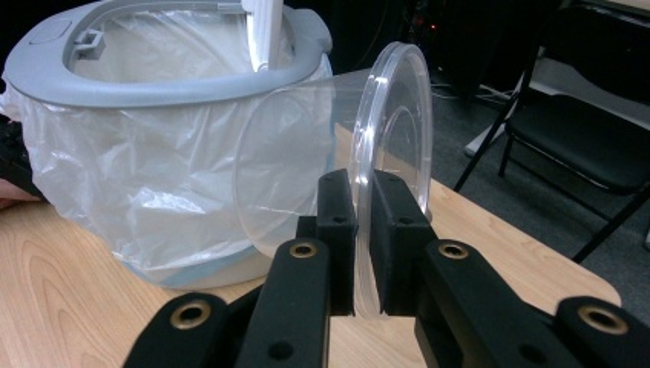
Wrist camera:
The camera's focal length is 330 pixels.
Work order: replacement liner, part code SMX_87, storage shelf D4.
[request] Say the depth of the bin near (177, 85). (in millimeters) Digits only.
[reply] 197
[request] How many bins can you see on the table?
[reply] There is one bin on the table.
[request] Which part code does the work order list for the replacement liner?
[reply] The part code listed for the replacement liner is SMX_87.
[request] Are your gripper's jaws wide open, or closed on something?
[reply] Closed on something
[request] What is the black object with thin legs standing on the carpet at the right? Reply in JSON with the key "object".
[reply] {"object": "folding chair"}
